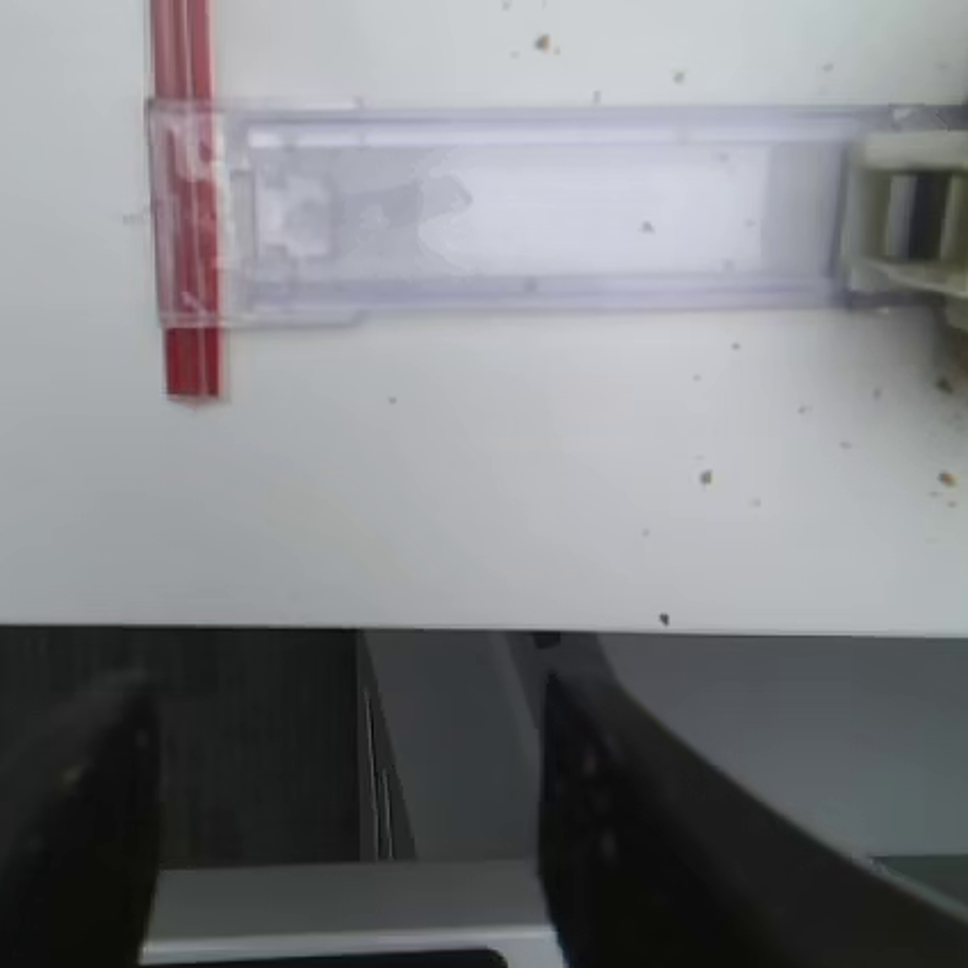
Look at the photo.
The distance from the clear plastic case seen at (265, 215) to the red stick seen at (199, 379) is 33 mm.
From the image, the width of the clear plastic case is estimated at 34 mm.
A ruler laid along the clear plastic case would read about 122 mm.
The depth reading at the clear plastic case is 201 mm.
